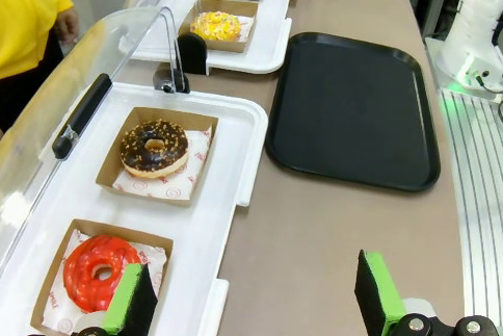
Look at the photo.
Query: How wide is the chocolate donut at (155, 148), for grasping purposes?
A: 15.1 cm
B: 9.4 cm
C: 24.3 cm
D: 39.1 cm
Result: B
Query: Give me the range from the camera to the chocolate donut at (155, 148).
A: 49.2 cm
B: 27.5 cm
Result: A
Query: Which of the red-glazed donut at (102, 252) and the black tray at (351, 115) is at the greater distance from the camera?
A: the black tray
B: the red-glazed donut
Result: A
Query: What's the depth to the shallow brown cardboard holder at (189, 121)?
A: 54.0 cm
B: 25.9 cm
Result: A
